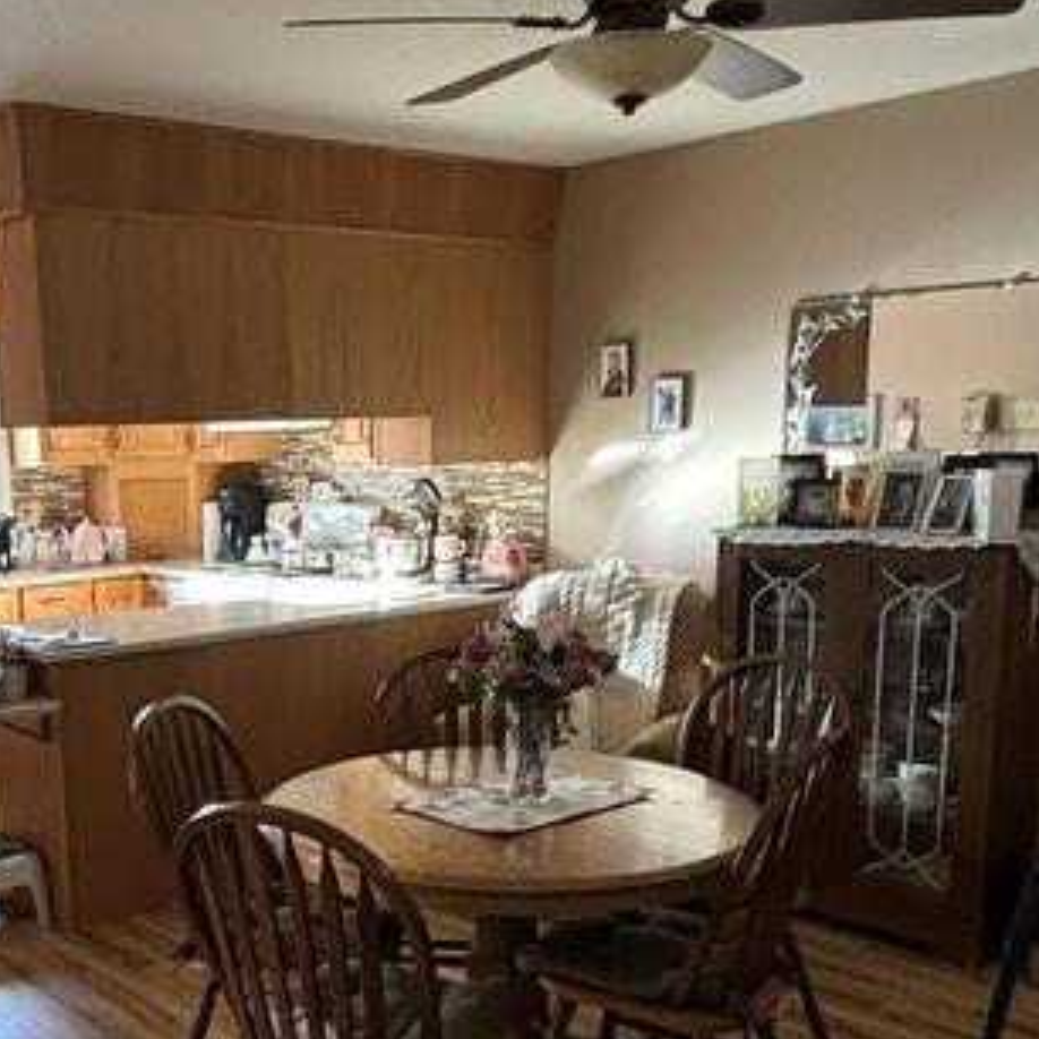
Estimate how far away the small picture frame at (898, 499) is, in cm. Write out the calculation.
Opposite edges: (895, 459), (895, 531)
Real span ≈ 20.5 cm
Apparent span = 531 - 459 = 72 px
Focal length ≈ 1340 px
Depth = focal length × real span / apparent span = 1340 × 20.5 / 72 = 381.5 cm
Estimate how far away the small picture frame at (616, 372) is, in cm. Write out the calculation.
Opposite edges: (615, 338), (615, 399)
Real span ≈ 22.2 cm
Apparent span = 399 - 338 = 61 px
Depth = focal length × real span / apparent span = 1340 × 22.2 / 61 = 487.7 cm
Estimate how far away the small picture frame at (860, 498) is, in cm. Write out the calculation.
Opposite edges: (863, 460), (853, 528)
Real span ≈ 19.8 cm
Apparent span = √((863 - 853)² + (528 - 460)²) = 69 px
Depth = focal length × real span / apparent span = 1340 × 19.8 / 69 = 384.5 cm
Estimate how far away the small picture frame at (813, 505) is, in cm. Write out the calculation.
Opposite edges: (813, 479), (813, 527)
Real span ≈ 14.3 cm
Apparent span = 527 - 479 = 48 px
Depth = focal length × real span / apparent span = 1340 × 14.3 / 48 = 399.2 cm
